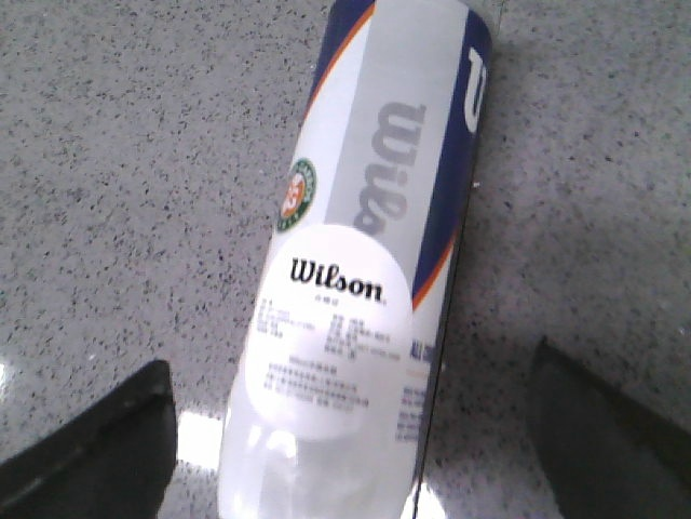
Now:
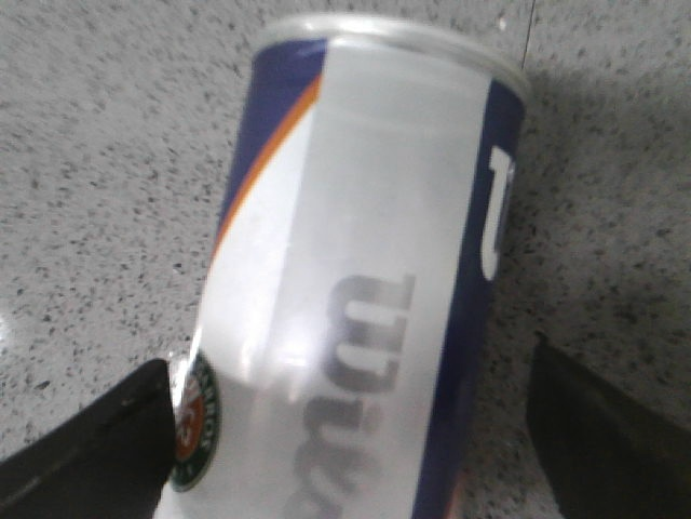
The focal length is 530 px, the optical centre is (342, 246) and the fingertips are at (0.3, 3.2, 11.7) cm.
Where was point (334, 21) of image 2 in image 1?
out of view
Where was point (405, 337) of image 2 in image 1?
[420, 138]
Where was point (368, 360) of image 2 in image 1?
[400, 147]
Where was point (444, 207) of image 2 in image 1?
[442, 72]
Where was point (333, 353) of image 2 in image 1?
[380, 141]
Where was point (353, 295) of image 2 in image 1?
[392, 112]
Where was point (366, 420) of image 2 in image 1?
[399, 177]
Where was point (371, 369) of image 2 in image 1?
[401, 152]
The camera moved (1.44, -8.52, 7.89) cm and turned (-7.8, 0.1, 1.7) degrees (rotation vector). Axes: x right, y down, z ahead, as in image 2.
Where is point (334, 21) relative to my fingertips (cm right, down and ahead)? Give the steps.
In image 1: out of view, so can't triangulate
Depth by eye: about 10.8 cm
Right of the camera = (x - centre x) * depth / focal length = (334 - 342) * 10.8 / 530 = -0.2 cm
Down from the camera = (y - centre y) * depth / focal length = (21 - 246) * 10.8 / 530 = -4.6 cm
From the fingertips = (right, down, depth) - fingertips = (-0.2, -4.6, 10.8) - (0.3, 3.2, 11.7) = (-0.5, -7.8, -0.9) cm
If I closed now, would that point be between the fingertips? no
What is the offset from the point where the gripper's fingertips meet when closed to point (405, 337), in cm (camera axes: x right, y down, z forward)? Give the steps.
In image 1: (420, 138)
Lens distortion: small
With the camera's turn undone = (420, 138) rotated by (7.8, -0.1, -1.7) degrees = (418, 58)
Parallax in y = 58 - 337 = -279 px
Pixels from centre = 58 - 246 = -188 px
Depth = (focal length * move down - pixels from centre * move ahead) / parallax = (530 * (-8.52) - (-188) * 7.89) / (-279) = (-4515.6 - (-1483.32)) / (-279) = -3032.28 / (-279) = 10.9 cm
Right of the camera = (x - centre x) * depth / focal length = (405 - 342) * 10.9 / 530 = 1.3 cm
Down from the camera = (y - centre y) * depth / focal length = (337 - 246) * 10.9 / 530 = 1.9 cm
From the fingertips = (right, down, depth) - fingertips = (1.3, 1.9, 10.9) - (0.3, 3.2, 11.7) = (1.0, -1.3, -0.8) cm
If I closed now, would that point be between the fingertips? maybe
